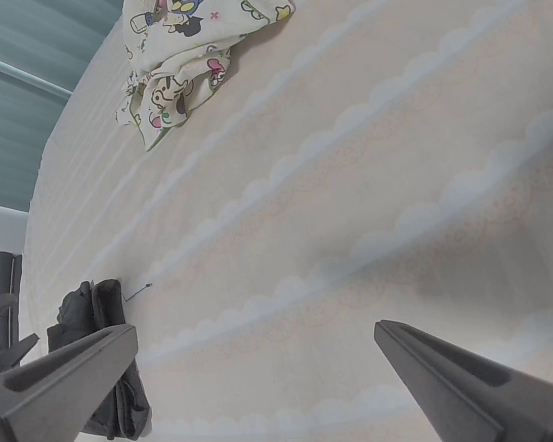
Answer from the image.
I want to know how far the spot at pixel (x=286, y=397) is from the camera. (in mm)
roughly 151 millimetres
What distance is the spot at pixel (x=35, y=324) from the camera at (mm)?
roughly 578 millimetres
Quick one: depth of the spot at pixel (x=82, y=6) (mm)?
roughly 864 millimetres
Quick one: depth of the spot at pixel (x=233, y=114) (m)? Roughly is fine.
roughly 0.23 metres
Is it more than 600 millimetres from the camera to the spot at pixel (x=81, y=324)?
no
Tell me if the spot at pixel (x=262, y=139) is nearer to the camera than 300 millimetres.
yes
